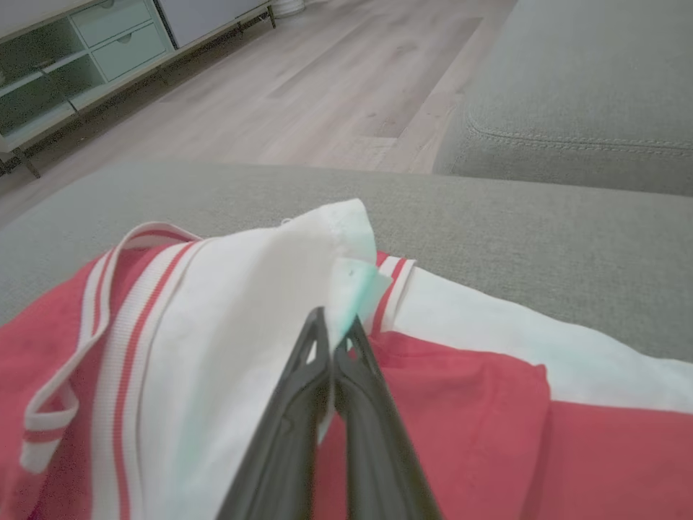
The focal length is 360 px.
The estimated depth of the low cabinet at (45,65) from the camera is 4.9 ft.
The depth of the garment at (227,326) is 0.4 ft.
Between point (203,149) and point (61,106), the more distant from the lens is point (61,106).
Point (452,253) is farther from the camera than point (16,443) by 0.3 ft.
Of point (127,308) and point (180,117), the more distant from the viewpoint is point (180,117).
Seen from the camera, point (237,49) lies at a depth of 7.9 ft.
distance from the garment at (227,326) to the low cabinet at (45,65) is roughly 6.8 ft
The straight-line distance between point (127,308) and point (203,149) is 4.5 ft.
